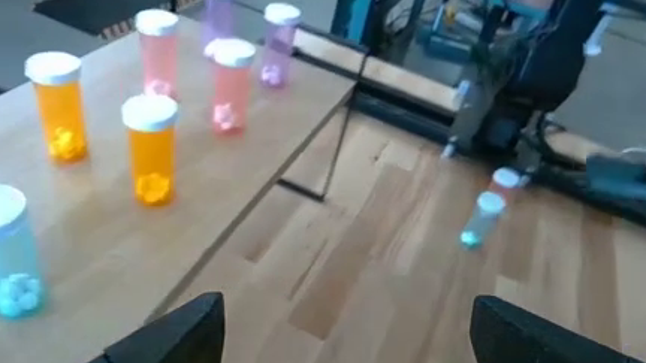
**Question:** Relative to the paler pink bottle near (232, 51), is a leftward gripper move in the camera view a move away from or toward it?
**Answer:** toward

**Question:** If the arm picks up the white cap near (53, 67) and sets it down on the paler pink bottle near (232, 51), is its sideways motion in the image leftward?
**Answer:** no

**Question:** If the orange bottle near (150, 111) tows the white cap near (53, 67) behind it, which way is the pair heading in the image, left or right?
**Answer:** right

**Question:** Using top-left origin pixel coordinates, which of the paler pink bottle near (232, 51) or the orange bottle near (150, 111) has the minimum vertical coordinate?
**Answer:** the paler pink bottle

